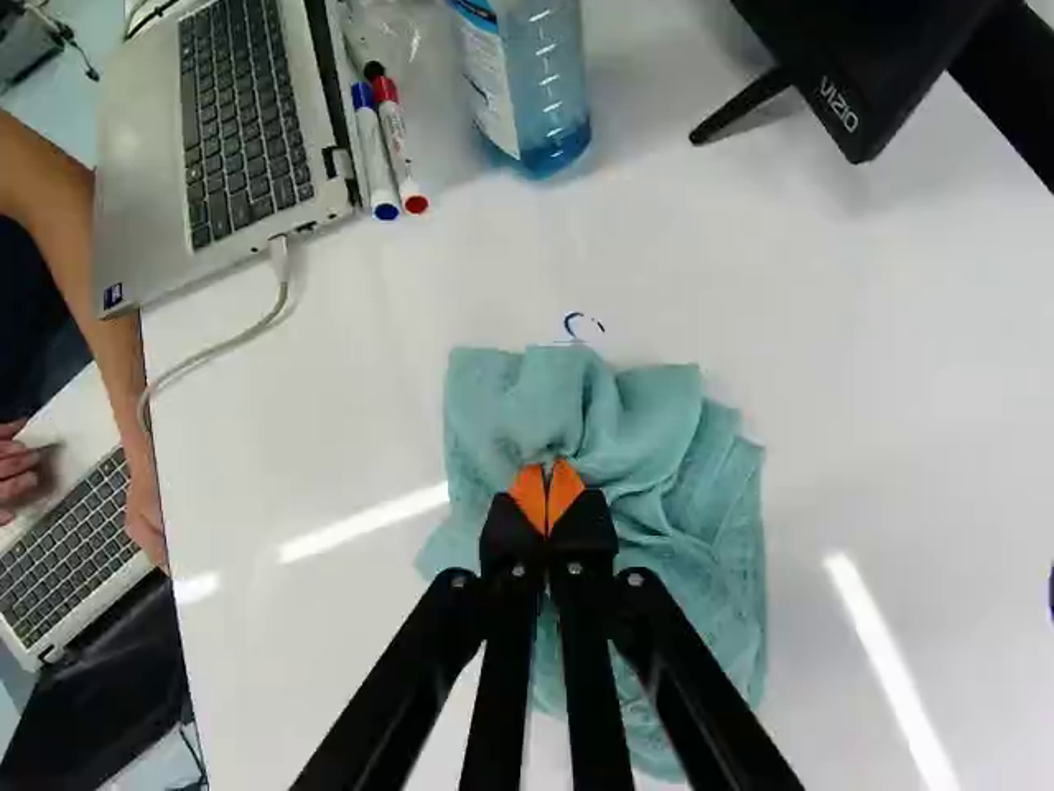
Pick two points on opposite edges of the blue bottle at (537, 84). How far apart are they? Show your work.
Real size ≈ 6.6 cm
Edge pixels: (469, 90), (583, 81)
Size in pixels = √((583 − 469)² + (90 − 81)²) = 114 px
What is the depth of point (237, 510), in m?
0.247
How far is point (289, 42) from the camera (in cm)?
31.7
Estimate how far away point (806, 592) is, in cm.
19.4
